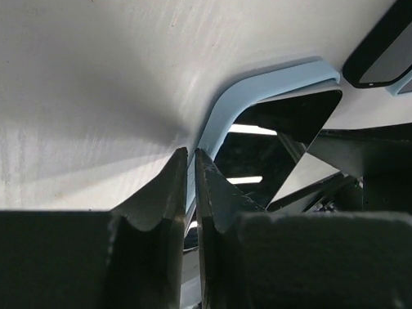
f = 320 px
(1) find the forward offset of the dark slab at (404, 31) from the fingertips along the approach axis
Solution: roughly 59 millimetres
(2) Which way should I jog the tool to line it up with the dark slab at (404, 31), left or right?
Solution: right
